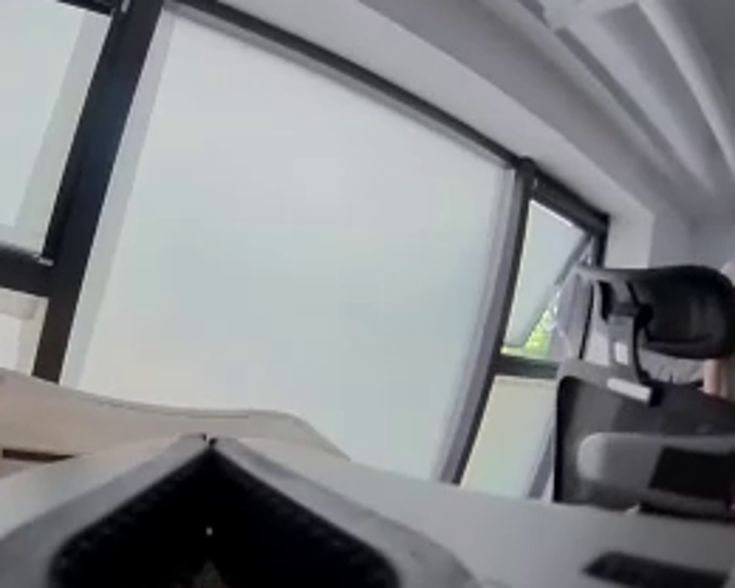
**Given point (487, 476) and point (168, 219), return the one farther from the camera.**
Point (487, 476).

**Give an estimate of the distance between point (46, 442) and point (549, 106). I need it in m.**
1.80 m.

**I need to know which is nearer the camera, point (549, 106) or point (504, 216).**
Point (549, 106).

